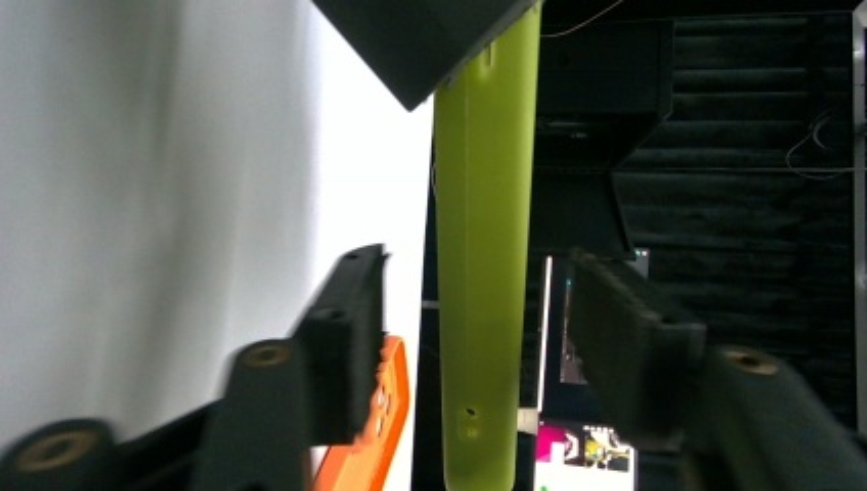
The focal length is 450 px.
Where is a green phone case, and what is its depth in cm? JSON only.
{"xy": [485, 101], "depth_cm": 7.4}
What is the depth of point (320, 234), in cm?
20.7
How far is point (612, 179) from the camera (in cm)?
168.0
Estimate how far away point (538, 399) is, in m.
1.488
